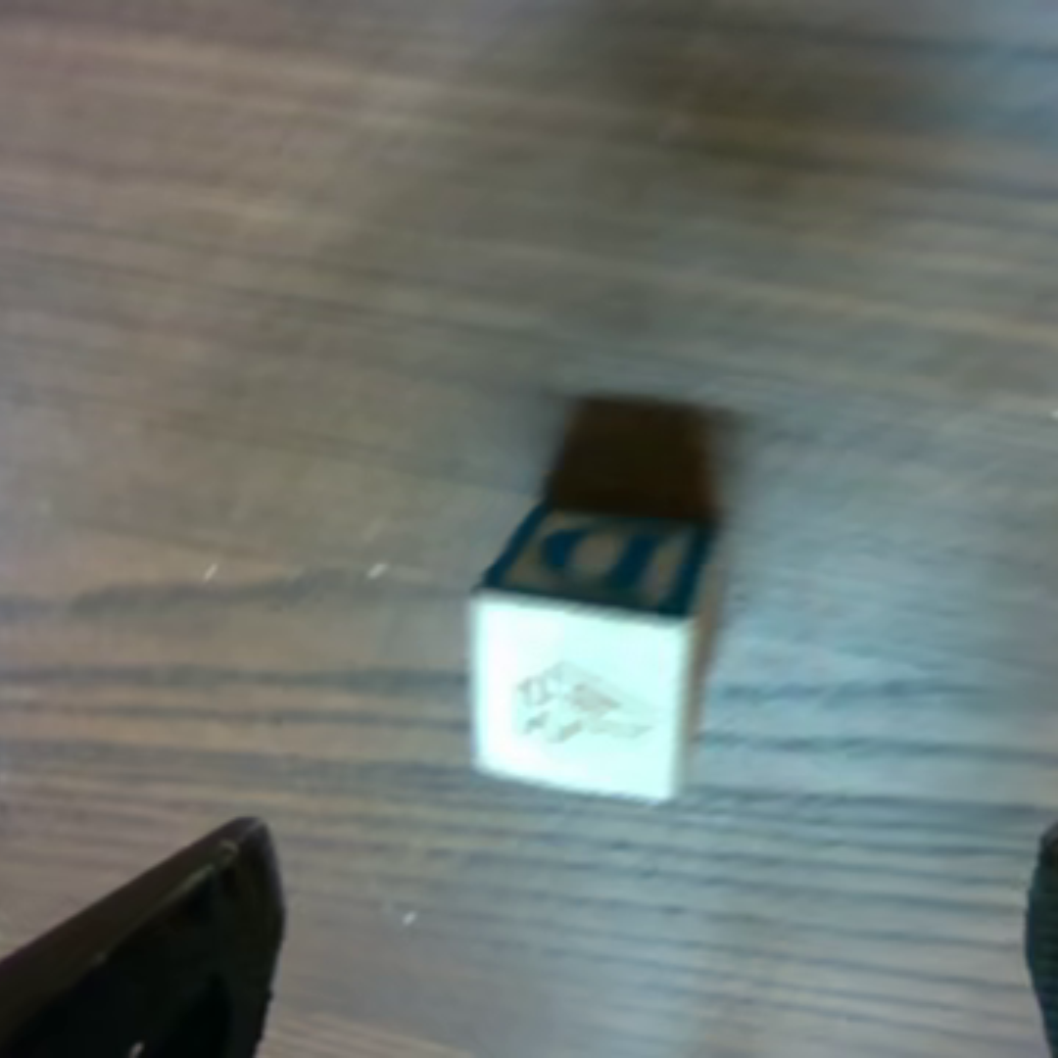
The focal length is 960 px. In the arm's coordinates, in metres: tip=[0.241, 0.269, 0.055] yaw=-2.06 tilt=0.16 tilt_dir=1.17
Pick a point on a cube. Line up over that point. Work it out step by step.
Cube: at (589, 598)
Spot straight below the gripper: (692, 678)
Gap right in the picture ~ -0.015 m
Gap up in the picture ~ 0.008 m
Picture right, in the arm's axes = (cos(yaw), sin(yaw)) = (cos(-2.06), sin(-2.06)) = (-0.470, -0.883)
Picture up, in the arm's axes = (-sin(yaw), cos(yaw)) = (0.883, -0.470)
Move = gap right * picture right + gap up * picture up = -0.015 * (-0.470, -0.883) + 0.008 * (0.883, -0.470) = (0.014, 0.009) m
New position = tip + move = (0.241, 0.269) + (0.014, 0.009) = (0.255, 0.278) m
Length of the move = sqrt(0.014**2 + 0.009**2) = 0.017 m
Lined up already (within 0.02 m)? 0.017 < 0.02, so yes
